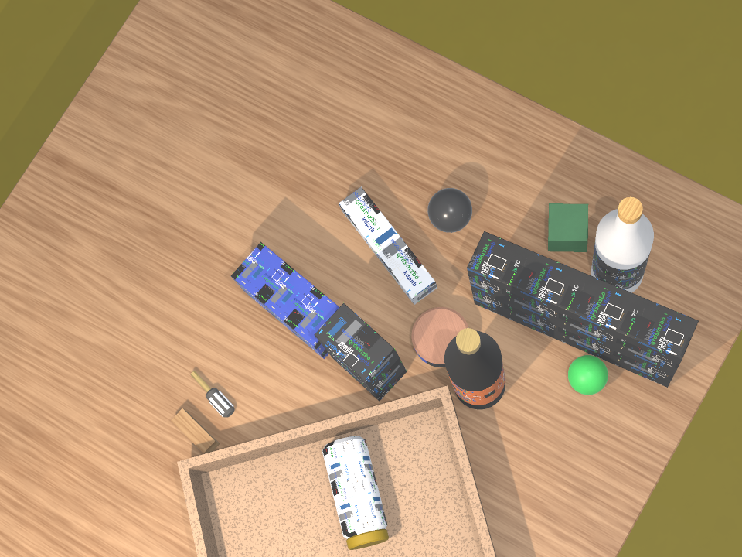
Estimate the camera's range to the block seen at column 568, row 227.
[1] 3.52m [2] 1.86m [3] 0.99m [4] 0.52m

2

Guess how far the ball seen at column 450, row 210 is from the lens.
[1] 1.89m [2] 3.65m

1

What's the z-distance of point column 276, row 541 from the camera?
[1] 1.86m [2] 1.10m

1

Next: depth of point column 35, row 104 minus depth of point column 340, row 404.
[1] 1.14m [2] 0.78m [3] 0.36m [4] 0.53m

1

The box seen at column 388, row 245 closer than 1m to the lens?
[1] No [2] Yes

1

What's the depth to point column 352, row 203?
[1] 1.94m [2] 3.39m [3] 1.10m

1

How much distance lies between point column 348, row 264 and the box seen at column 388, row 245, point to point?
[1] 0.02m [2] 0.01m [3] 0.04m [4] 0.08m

4

